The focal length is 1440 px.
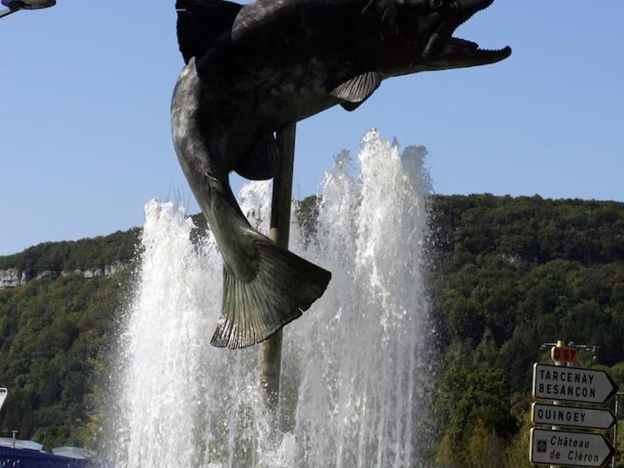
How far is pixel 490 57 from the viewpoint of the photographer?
10.4m

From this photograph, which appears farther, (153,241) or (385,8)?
(153,241)

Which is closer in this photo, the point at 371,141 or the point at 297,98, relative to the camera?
the point at 297,98

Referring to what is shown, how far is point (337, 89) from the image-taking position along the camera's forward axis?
10007 mm

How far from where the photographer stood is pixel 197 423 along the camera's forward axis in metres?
26.4

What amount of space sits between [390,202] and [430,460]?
17059 millimetres

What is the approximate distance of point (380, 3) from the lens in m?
10.0

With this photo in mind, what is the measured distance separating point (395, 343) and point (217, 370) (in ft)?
12.4

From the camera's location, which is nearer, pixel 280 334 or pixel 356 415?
pixel 280 334

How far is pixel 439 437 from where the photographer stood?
64382 mm

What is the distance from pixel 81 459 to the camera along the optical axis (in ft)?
177

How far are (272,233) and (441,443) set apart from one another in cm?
5655

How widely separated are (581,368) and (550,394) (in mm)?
353

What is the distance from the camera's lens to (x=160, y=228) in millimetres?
30816

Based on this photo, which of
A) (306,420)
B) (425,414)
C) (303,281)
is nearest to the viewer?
(303,281)

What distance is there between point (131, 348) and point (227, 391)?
121 inches

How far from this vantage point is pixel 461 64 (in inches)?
407

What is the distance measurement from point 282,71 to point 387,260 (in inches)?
586

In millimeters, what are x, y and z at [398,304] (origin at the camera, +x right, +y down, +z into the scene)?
(1484, 1208, 24720)

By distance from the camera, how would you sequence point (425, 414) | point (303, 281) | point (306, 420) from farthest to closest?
point (425, 414), point (306, 420), point (303, 281)

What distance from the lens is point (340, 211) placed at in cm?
2504

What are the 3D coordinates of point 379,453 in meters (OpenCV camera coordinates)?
(1.19, 3.84, 25.29)

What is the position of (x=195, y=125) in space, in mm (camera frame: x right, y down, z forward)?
(-820, -766, 10181)
